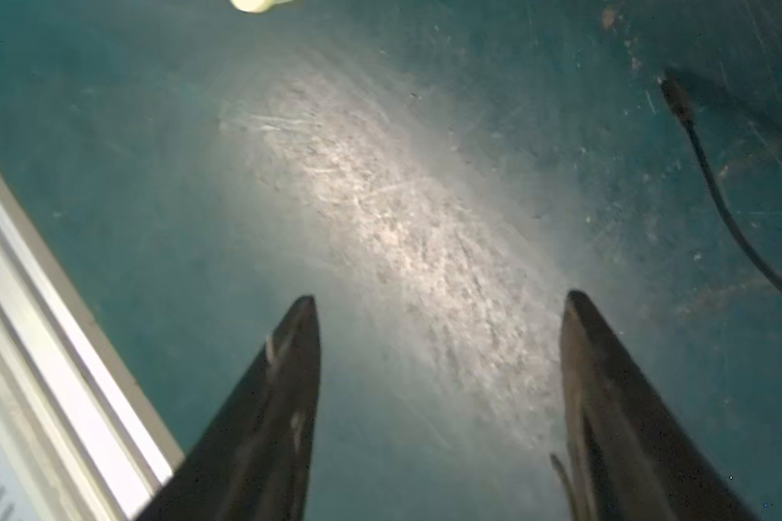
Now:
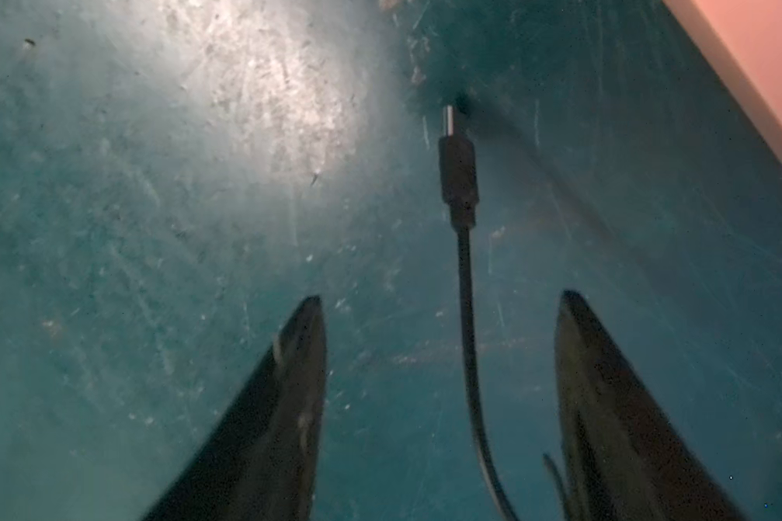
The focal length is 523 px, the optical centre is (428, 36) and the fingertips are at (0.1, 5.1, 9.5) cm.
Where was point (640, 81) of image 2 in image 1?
out of view
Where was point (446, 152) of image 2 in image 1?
[665, 98]
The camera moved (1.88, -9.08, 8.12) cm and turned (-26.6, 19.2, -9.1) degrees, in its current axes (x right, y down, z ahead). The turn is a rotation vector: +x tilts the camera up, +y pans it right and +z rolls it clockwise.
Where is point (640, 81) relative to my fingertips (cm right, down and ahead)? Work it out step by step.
Match in image 1: out of view, so can't triangulate
Depth ~ 12.6 cm
Right of the camera = (x - centre x) * depth / focal length = (640 - 428) * 12.6 / 523 = 5.1 cm
Down from the camera = (y - centre y) * depth / focal length = (81 - 36) * 12.6 / 523 = 1.1 cm
Offset = (right, down, depth) - fingertips = (5.1, 1.1, 12.6) - (0.1, 5.1, 9.5) = (5.0, -4.0, 3.1) cm
Would the fingertips close on that exact spot? no
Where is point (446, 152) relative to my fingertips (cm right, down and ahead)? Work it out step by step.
Match in image 1: (665, 98)
Lens distortion: small
Corrected for the turn = (665, 98) rotated by (26.6, -19.2, 9.1) degrees = (486, -126)
Disparity in y = -126 - 152 = -278 px
Pixels from centre = -126 - 36 = -162 px
Depth = (focal length * move down - pixels from centre * move ahead) / disparity = (523 * (-9.08) - (-162) * 8.12) / (-278) = (-4748.84 - (-1315.44)) / (-278) = -3433.4 / (-278) = 12.4 cm
Right of the camera ~ 0.4 cm
Down from the camera ~ 2.5 cm
Offset = (right, down, depth) - fingertips = (0.4, 2.5, 12.4) - (0.1, 5.1, 9.5) = (0.3, -2.6, 2.9) cm
Would the fingertips close on that exact spot? no
